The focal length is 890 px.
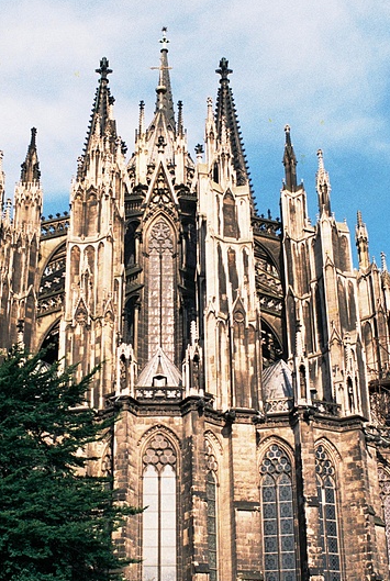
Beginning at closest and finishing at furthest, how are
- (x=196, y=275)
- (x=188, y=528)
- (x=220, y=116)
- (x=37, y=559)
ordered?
(x=37, y=559) → (x=188, y=528) → (x=196, y=275) → (x=220, y=116)

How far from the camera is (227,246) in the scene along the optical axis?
39.0 metres

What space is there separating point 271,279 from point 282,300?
1.91 metres

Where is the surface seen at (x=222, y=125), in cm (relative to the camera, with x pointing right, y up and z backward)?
(133, 800, -4360)

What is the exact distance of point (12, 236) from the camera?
43.9 m

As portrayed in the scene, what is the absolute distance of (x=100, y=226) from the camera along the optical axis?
3965 cm

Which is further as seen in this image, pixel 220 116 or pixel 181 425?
pixel 220 116

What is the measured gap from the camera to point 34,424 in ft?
88.9

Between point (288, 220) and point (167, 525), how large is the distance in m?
16.5

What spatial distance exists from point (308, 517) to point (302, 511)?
413 mm

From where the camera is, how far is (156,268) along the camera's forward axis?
4294 cm

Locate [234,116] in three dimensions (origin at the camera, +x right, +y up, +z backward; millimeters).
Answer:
(2329, 10261, -53124)

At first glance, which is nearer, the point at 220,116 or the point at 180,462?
the point at 180,462

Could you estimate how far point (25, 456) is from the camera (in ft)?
83.8

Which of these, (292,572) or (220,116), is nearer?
(292,572)

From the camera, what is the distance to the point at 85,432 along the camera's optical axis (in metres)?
28.1

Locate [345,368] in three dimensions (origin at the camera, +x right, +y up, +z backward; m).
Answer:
(6.24, -3.25, -36.83)

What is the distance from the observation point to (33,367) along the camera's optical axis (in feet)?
91.5

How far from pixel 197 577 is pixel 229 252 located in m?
14.4

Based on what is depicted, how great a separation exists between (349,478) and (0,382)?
49.0 ft

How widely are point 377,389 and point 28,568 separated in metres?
22.4

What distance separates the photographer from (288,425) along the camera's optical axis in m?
34.6

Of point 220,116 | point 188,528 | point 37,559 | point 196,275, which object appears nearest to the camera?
point 37,559
